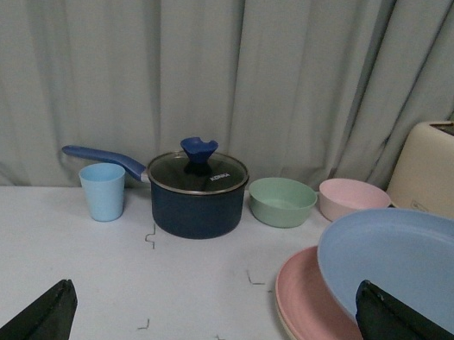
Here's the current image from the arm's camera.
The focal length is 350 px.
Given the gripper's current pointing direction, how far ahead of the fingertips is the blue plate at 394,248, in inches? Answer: 10.4 in forward.
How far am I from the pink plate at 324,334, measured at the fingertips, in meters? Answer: 0.345 m in a straight line.
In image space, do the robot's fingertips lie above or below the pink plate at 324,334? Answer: The robot's fingertips appear above the pink plate at 324,334 in the shot.
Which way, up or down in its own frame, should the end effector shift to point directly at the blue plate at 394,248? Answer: Move down.
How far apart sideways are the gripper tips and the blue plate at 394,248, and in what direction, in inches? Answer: 10.2 in right, approximately.
